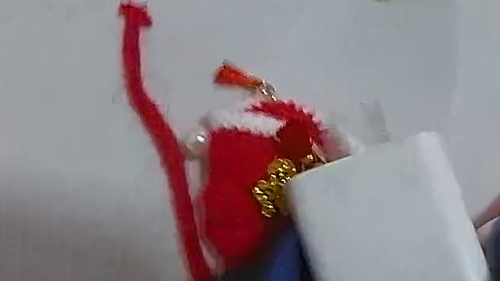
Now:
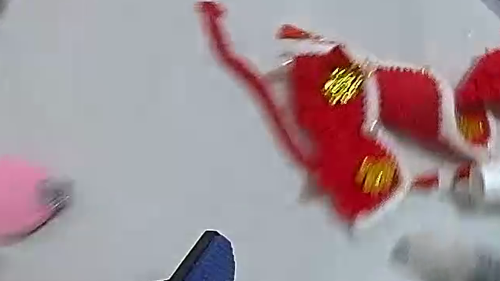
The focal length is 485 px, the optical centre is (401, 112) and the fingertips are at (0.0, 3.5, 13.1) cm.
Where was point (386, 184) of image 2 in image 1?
out of view
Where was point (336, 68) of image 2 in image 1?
[279, 158]
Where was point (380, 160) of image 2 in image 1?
out of view
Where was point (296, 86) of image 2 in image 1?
[213, 176]
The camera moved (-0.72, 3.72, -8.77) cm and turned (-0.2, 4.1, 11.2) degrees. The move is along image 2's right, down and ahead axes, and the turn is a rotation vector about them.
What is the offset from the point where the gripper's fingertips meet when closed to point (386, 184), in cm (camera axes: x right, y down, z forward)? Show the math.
Same point in image 1: out of view, so can't triangulate
Estimated depth ≈ 19.5 cm
Right of the camera = (x - centre x) × depth / focal length = (386 - 401) × 19.5 / 485 = -0.6 cm
Down from the camera = (y - centre y) × depth / focal length = (184 - 112) × 19.5 / 485 = 2.9 cm
From the fingertips = (right, down, depth) - fingertips = (-0.6, 2.9, 19.5) - (0.0, 3.5, 13.1) = (-0.6, -0.6, 6.4) cm
Between the fingers? no
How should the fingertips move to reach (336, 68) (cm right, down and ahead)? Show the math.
Same point in image 1: (279, 158)
Lens distortion: small
Corrected for the turn = (279, 158) rotated by (0.2, -4.1, -11.2) degrees = (253, 184)
Shift in y = 184 - 68 = 116 px
Pixels from centre = 184 - 112 = 72 px
Depth = (focal length × move down - pixels from centre × move ahead) / shift = (485 × 3.72 - 72 × (-8.77)) / 116 = (1804.2 - (-631.44)) / 116 = 2435.64 / 116 = 21.0 cm
Right of the camera = (x - centre x) × depth / focal length = (336 - 401) × 21.0 / 485 = -2.8 cm
Down from the camera = (y - centre y) × depth / focal length = (68 - 112) × 21.0 / 485 = -1.9 cm
From the fingertips = (right, down, depth) - fingertips = (-2.8, -1.9, 21.0) - (0.0, 3.5, 13.1) = (-2.8, -5.4, 7.9) cm
Between the fingers? no
